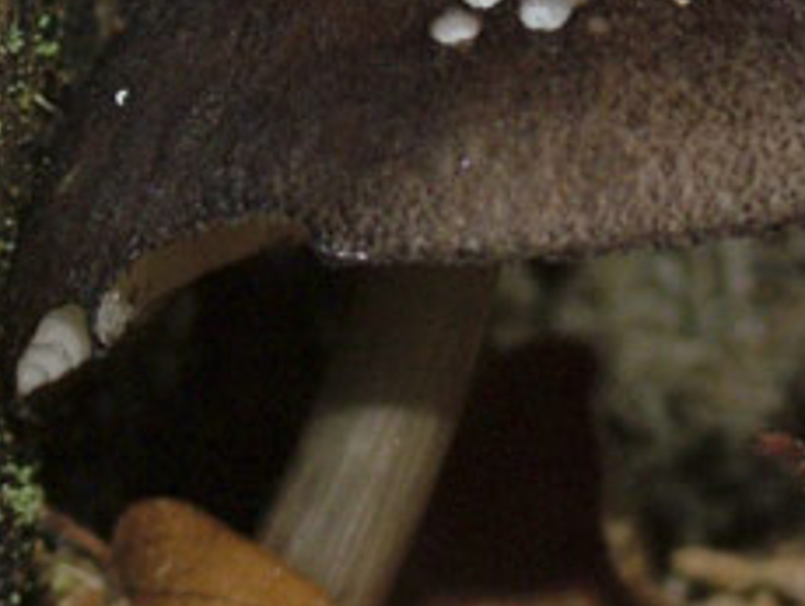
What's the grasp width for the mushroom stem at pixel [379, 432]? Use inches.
0.4
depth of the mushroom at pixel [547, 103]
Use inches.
6.4
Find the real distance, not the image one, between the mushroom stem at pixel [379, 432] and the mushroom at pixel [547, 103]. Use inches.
1.6
